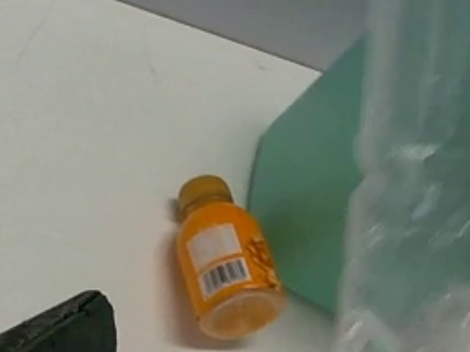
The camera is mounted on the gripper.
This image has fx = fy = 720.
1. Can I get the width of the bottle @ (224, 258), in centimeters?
6.1 centimeters
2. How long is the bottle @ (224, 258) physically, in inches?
Roughly 4.9 inches.
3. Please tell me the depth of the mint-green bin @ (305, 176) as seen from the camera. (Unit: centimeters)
I'd say 54.7 centimeters.
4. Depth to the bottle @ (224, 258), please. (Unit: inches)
Around 19.1 inches.
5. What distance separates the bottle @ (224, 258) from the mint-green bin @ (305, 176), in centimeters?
About 10.1 centimeters, straight-line.
